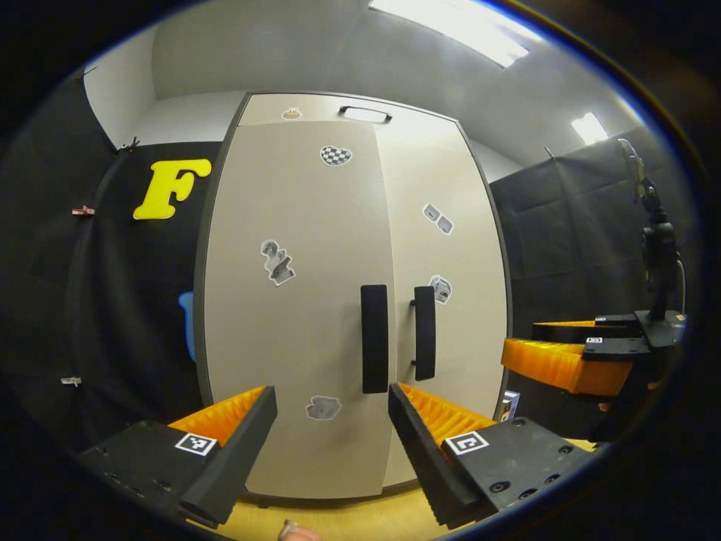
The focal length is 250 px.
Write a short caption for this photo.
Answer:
An orange-and-black robot gripper faces a beige cabinet decorated with stickers.
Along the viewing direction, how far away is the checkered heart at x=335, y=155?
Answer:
0.361 m
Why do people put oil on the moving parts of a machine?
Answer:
Oil reduces friction and wear so that the parts move smoothly.
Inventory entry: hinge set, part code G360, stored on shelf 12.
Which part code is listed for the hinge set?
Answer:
The part code listed for the hinge set is G360.
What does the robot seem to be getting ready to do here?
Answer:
Open the cabinet door
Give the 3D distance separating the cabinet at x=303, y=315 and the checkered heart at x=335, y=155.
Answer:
0.296 m
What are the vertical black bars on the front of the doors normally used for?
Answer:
Pulling the doors open
